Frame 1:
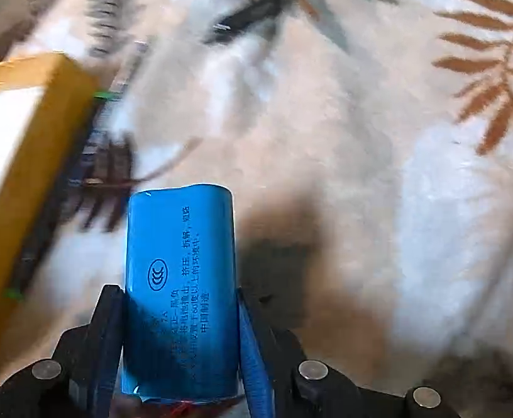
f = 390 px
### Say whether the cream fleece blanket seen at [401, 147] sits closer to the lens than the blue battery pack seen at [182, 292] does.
No.

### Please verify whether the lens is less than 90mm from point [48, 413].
Yes.

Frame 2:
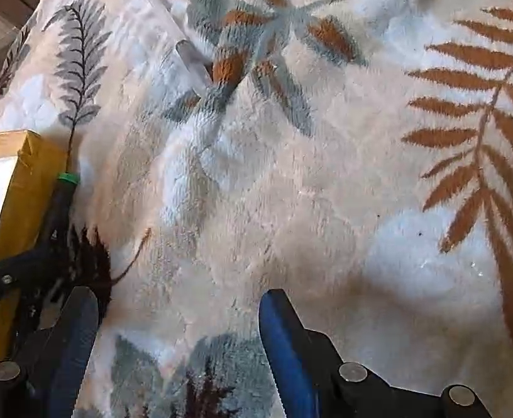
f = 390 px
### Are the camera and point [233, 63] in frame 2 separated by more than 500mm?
No.

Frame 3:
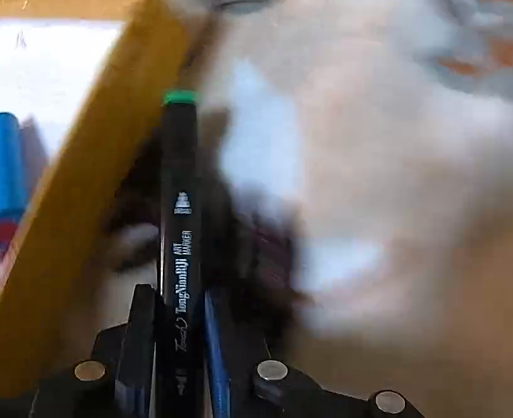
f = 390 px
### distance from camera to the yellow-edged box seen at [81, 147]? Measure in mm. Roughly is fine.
129mm.

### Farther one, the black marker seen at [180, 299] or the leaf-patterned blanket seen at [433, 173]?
The leaf-patterned blanket.

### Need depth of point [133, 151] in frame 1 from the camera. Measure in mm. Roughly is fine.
210mm.

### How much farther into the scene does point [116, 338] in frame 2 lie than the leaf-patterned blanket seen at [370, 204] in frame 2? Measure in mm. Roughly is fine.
26mm.

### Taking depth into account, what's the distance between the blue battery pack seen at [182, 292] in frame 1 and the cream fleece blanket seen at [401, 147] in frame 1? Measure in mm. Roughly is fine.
108mm.

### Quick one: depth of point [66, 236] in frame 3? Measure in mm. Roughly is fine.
136mm.

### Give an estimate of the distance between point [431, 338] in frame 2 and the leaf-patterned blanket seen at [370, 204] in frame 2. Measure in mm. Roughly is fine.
62mm.

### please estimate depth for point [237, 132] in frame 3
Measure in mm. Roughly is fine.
154mm.

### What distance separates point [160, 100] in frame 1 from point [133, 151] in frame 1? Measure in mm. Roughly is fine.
35mm.

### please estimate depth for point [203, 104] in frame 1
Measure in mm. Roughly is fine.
202mm.

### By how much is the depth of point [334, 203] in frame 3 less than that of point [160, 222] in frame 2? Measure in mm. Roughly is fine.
62mm.

